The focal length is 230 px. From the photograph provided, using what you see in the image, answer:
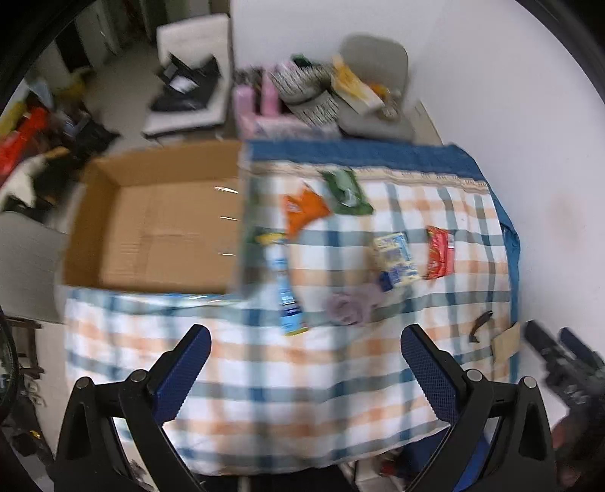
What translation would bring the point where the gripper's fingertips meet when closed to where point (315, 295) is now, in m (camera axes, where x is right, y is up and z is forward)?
(0.018, -0.028, 0.256)

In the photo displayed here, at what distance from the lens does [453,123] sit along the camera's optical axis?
0.693 metres

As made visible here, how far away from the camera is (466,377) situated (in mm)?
65

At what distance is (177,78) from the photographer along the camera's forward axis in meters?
0.767

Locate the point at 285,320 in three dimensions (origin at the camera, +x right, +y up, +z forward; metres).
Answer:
(-0.031, -0.099, 0.357)

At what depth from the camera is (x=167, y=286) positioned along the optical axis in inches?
13.77

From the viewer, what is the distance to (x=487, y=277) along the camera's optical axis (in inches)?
17.45

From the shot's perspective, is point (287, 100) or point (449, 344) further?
point (287, 100)

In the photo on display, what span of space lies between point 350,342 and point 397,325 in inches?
3.86

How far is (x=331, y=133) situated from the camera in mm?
1021

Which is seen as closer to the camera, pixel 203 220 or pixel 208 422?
pixel 208 422

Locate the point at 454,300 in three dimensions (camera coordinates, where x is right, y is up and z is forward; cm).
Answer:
(33.0, -9.3, 43.0)

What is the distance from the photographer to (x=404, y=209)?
1.476 ft

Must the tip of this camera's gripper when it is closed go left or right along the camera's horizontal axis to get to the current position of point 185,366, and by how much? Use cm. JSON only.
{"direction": "left", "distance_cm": 5.2}

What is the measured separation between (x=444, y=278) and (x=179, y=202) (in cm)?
56.6

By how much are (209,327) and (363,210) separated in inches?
13.33

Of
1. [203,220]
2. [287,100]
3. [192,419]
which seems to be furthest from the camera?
[287,100]

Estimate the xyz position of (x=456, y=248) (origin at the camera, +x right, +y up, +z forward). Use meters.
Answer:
(0.340, 0.021, 0.441)

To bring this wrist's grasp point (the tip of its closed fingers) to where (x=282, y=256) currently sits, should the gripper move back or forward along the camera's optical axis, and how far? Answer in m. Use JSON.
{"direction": "forward", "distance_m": 0.263}

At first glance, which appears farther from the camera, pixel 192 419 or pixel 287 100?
pixel 287 100

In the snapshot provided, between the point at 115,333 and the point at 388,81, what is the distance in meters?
1.484

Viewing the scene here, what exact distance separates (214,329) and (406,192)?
0.465 meters

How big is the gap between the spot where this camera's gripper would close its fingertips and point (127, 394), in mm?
100

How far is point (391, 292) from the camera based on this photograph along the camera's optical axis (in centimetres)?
40.2

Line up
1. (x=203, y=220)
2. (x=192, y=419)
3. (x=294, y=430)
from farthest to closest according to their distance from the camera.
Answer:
(x=203, y=220), (x=294, y=430), (x=192, y=419)

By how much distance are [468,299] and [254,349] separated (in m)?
0.471

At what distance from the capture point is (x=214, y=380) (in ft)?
1.042
